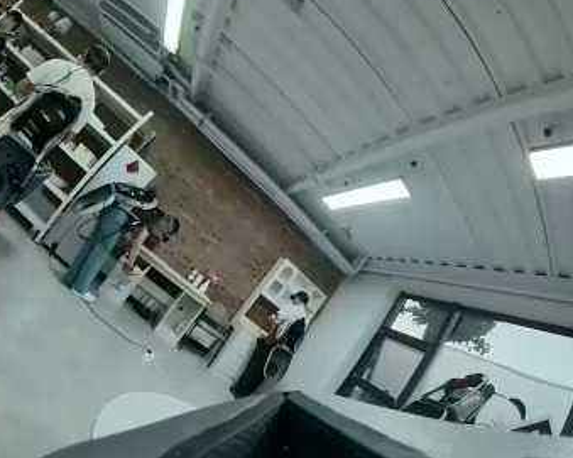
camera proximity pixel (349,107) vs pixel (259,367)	Pixel (349,107).
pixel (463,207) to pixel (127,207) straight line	3.38 metres.
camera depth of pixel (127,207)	2.30 metres.
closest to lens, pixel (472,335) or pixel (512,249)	Pixel (512,249).
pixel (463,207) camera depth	2.32 metres.
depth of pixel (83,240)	2.59 metres.
